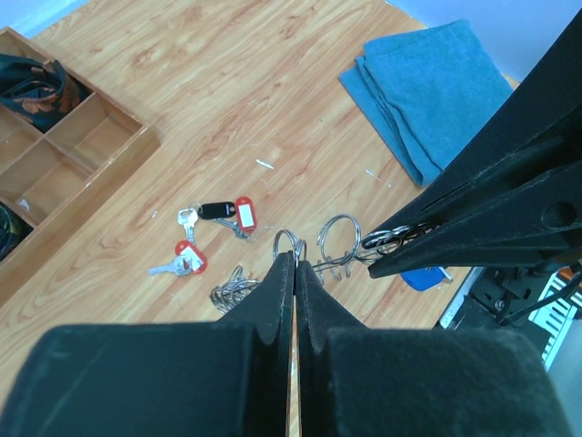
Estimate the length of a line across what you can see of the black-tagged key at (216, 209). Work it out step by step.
Real size: about 4.6 cm
Edge pixels: (197, 212), (234, 208)
Size in the image = sqrt((234 - 197)^2 + (212 - 208)^2) = 37 px
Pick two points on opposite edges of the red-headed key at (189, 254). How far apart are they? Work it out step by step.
Real size: about 4.7 cm
Edge pixels: (179, 242), (204, 270)
Size in the image = sqrt((204 - 179)^2 + (270 - 242)^2) = 38 px
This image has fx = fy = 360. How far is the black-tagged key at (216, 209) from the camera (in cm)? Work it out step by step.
Distance from the camera = focal length * real size / size in the image = 360 * 4.6 / 37 = 44.8 cm
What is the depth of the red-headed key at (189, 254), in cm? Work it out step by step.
Distance from the camera = focal length * real size / size in the image = 360 * 4.7 / 38 = 44.5 cm
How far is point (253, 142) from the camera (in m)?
0.49
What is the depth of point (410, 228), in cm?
14.7
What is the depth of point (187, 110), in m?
0.50
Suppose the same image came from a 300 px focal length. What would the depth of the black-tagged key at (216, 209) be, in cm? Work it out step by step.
Distance from the camera = focal length * real size / size in the image = 300 * 4.6 / 37 = 37.3 cm
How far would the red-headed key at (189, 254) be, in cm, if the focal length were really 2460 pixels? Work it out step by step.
Distance from the camera = focal length * real size / size in the image = 2460 * 4.7 / 38 = 304.3 cm
